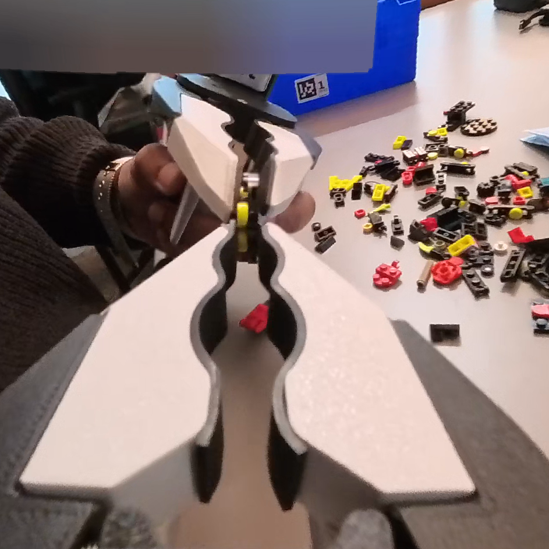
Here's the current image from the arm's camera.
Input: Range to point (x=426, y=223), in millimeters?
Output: 351 millimeters
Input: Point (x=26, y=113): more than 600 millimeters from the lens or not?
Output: yep
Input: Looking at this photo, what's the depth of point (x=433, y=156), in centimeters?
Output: 43 centimeters
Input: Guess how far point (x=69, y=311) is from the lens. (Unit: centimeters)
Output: 29 centimeters
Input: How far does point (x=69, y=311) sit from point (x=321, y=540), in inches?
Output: 8 inches
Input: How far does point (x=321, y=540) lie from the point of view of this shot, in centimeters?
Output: 20 centimeters
